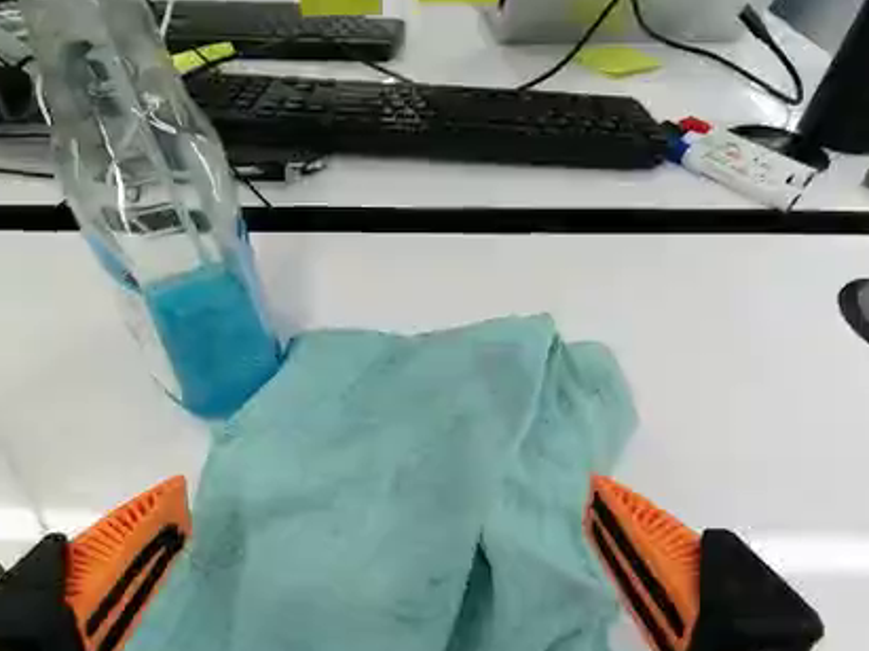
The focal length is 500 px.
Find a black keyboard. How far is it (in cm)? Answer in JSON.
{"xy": [261, 28], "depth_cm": 61.0}
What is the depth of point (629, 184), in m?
0.422
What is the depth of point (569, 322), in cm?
32.6
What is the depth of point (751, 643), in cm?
10.5
